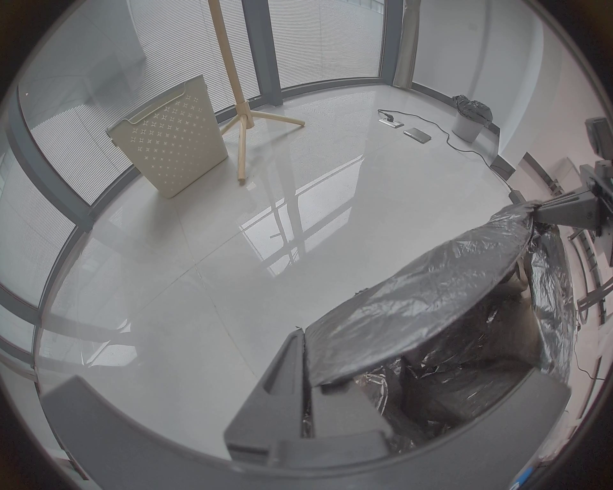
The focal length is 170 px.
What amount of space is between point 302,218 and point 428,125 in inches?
42.13

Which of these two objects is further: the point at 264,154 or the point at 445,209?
the point at 264,154

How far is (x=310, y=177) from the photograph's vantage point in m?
0.516

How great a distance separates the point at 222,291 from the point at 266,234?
0.178 meters

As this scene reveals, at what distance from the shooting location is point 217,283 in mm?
368

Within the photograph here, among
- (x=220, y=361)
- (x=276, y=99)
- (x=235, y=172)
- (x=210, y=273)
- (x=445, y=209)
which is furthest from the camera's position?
(x=276, y=99)

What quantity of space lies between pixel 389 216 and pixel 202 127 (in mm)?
692

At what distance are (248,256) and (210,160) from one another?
46.8cm

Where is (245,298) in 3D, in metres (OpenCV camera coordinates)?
(-0.135, 0.118, 0.350)

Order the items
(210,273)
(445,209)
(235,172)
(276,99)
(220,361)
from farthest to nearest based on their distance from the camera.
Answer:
1. (276,99)
2. (235,172)
3. (445,209)
4. (210,273)
5. (220,361)

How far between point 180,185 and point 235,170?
23.1 cm

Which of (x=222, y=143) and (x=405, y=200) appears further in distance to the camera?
(x=222, y=143)

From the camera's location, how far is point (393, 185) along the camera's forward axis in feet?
1.597

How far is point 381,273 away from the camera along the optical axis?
360 millimetres

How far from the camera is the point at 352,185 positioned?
0.490 m

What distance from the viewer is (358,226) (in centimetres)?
42.1

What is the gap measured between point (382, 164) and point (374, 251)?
368 millimetres

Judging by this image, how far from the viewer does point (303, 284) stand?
1.180ft

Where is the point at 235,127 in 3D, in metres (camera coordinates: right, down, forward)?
(-0.398, -0.672, 0.770)

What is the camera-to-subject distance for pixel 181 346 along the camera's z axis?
0.974 feet

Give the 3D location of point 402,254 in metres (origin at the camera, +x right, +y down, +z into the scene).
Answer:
(0.242, 0.020, 0.377)

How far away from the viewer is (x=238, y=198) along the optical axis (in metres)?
0.492

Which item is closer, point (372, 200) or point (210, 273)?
point (210, 273)
